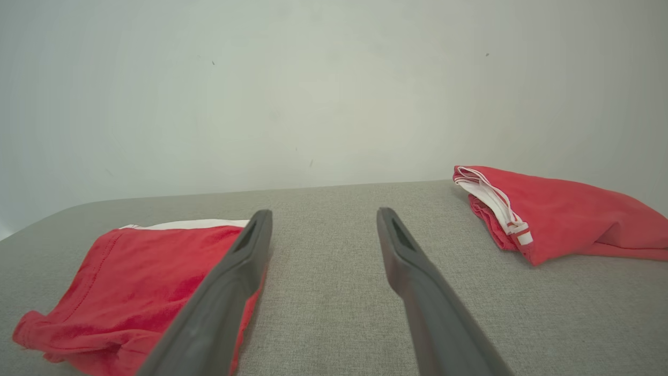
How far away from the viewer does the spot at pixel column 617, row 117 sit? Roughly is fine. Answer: around 54 cm
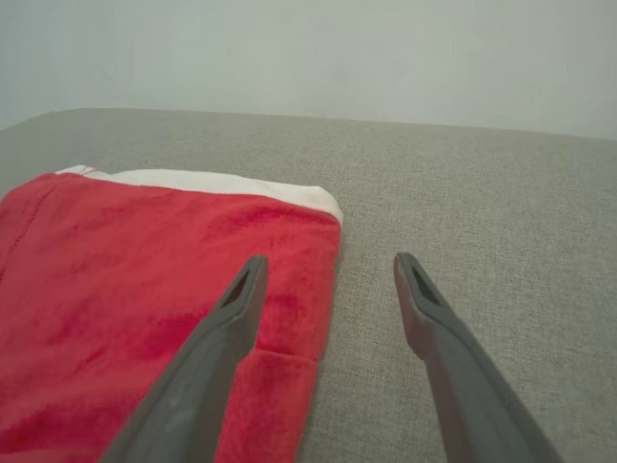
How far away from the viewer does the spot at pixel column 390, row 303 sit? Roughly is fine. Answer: around 16 cm
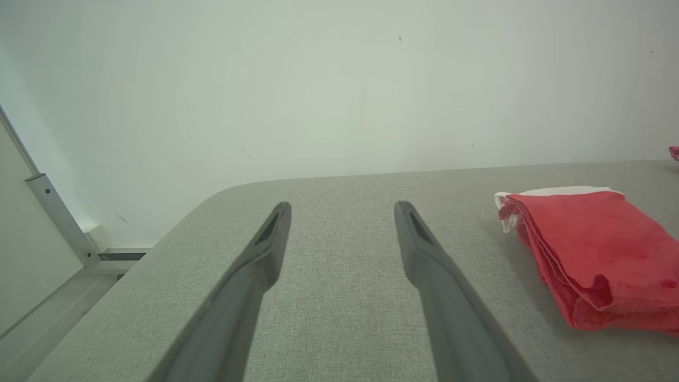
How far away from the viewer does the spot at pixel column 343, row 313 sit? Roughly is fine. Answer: around 24 cm
